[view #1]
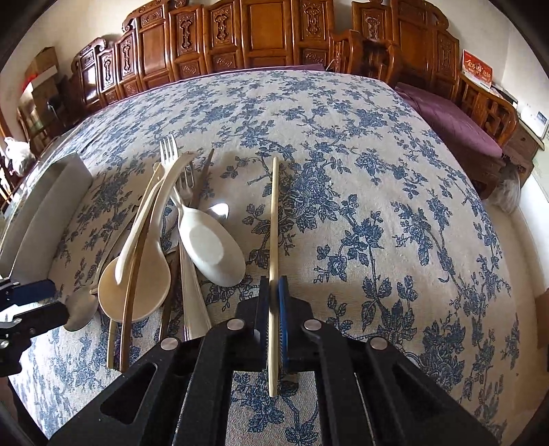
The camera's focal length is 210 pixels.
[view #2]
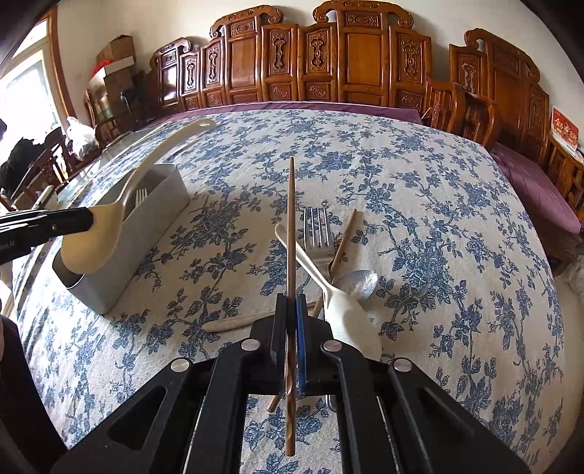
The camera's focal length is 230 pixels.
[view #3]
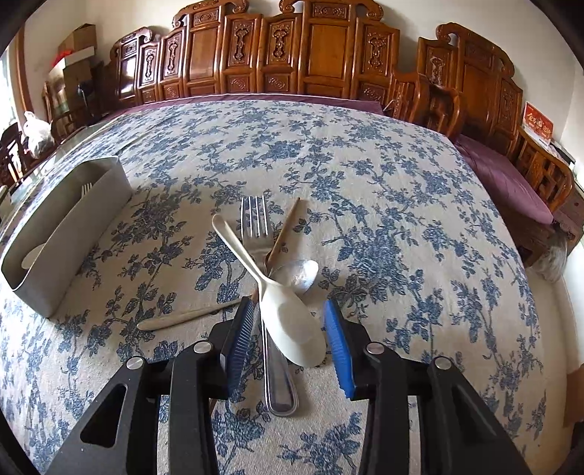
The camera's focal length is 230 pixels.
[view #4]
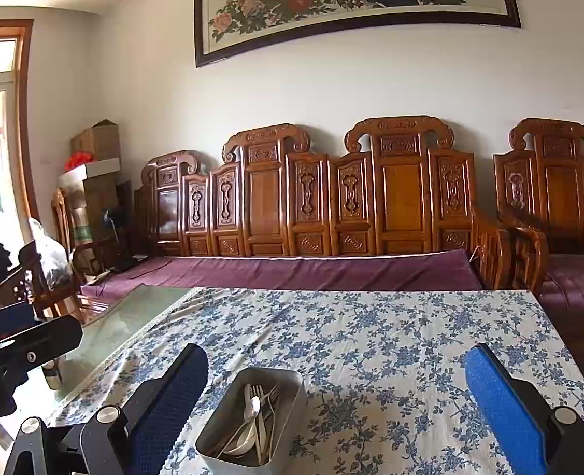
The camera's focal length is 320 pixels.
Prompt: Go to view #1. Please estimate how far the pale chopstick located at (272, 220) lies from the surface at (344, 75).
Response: It comes to 49.0 centimeters.

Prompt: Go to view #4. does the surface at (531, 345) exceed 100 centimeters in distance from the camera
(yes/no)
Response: no

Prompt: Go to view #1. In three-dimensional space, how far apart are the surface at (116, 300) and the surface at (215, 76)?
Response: Approximately 57.3 centimeters.

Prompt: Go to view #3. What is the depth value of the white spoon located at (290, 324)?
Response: Close to 13.2 centimeters.

